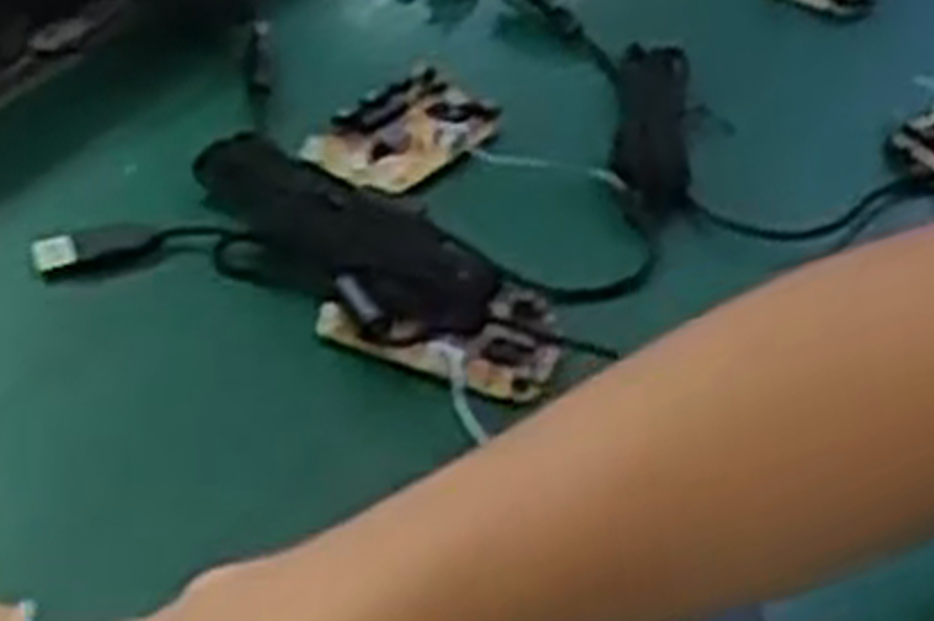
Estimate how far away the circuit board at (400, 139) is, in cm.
72.6
